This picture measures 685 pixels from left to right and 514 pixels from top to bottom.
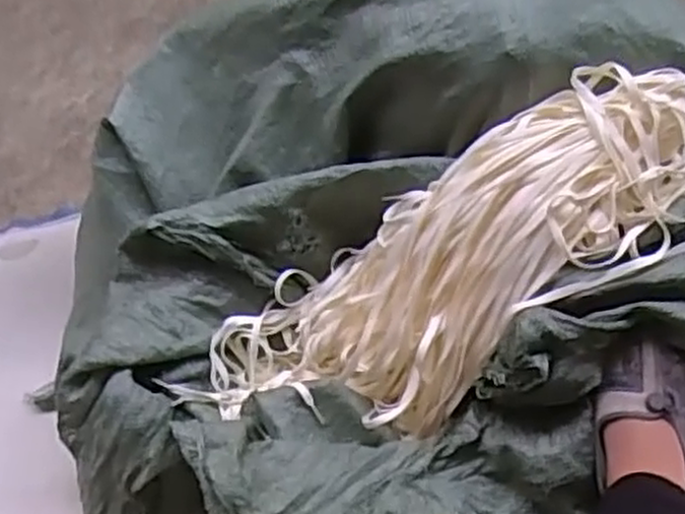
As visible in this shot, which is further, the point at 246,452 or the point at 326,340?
the point at 326,340

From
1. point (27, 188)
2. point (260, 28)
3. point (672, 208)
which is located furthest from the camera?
point (27, 188)

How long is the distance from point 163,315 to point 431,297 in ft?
0.903

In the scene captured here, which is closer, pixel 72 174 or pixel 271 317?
pixel 271 317

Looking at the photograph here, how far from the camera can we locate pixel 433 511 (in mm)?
686

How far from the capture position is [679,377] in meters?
0.675

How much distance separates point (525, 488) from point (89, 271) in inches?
20.86

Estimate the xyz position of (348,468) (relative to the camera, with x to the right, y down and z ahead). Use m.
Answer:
(0.006, 0.189, 0.708)

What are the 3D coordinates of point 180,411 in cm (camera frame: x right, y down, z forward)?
(-16.0, 15.3, 79.3)

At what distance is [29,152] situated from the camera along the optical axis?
1.270 meters

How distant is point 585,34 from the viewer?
72.9 cm

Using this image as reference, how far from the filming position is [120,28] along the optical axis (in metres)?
1.555

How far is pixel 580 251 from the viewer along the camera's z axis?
26.45 inches

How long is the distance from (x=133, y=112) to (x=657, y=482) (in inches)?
24.98

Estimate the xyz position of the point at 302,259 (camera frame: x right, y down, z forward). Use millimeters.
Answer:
(-41, 3, 826)

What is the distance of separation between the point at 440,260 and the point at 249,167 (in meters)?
0.240

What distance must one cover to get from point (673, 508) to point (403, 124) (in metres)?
0.423

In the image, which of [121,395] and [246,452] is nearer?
[246,452]

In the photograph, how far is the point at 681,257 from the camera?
0.675 m

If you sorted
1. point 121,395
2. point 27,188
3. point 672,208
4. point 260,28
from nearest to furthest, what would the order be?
point 672,208 → point 121,395 → point 260,28 → point 27,188

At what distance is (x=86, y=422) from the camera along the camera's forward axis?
76.8 centimetres

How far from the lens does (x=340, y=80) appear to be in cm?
81.7

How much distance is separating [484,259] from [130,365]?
1.169 ft
